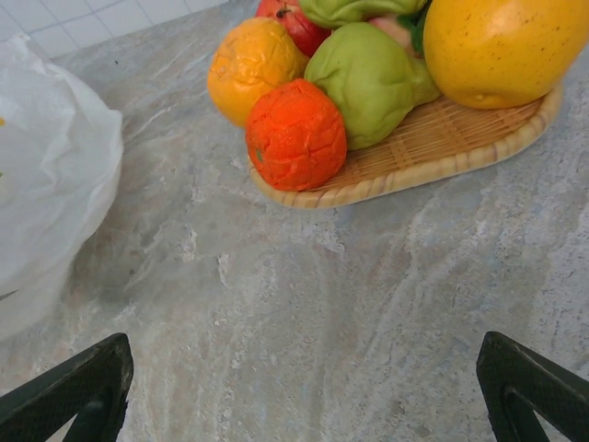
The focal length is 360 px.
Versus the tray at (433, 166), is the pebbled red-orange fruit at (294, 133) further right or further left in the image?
left
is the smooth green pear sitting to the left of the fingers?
no
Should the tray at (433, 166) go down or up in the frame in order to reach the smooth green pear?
up
